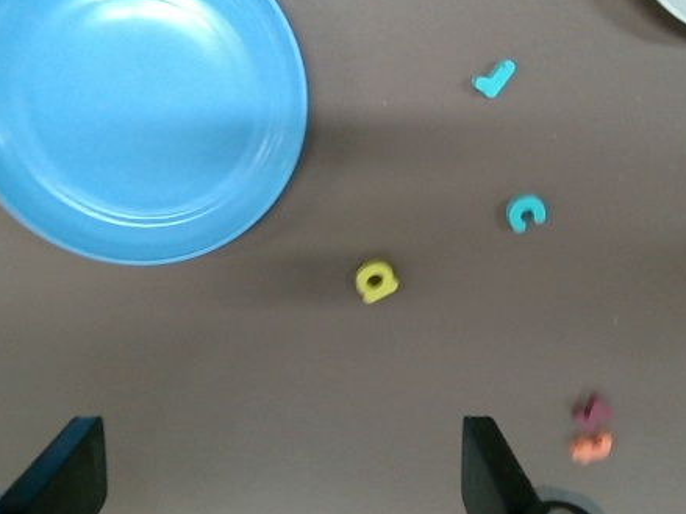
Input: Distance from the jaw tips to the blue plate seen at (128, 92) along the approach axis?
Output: 202mm
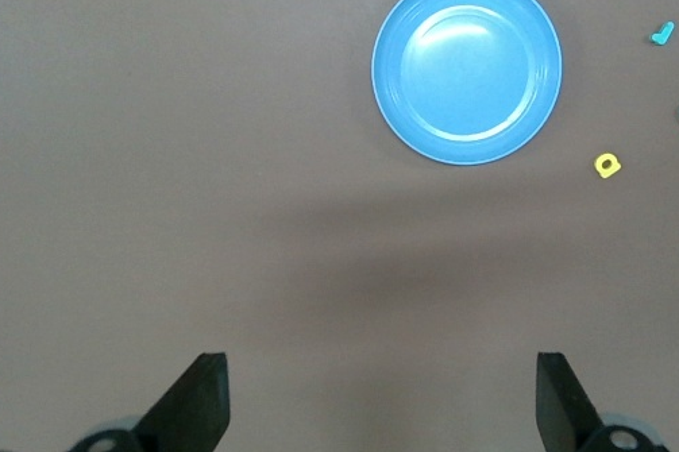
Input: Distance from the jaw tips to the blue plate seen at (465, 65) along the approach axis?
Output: 405mm
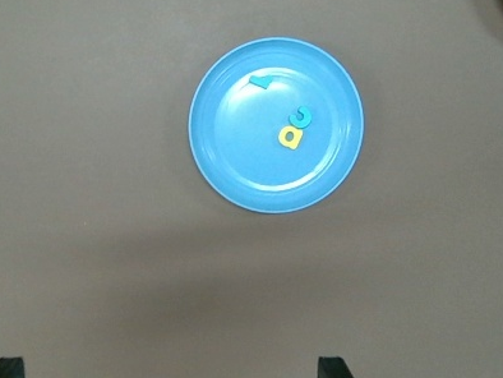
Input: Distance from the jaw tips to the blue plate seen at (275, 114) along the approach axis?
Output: 419mm
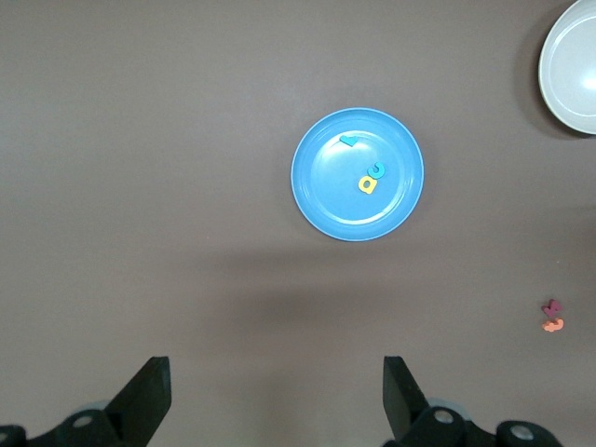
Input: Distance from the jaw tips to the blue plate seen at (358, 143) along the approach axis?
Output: 396mm
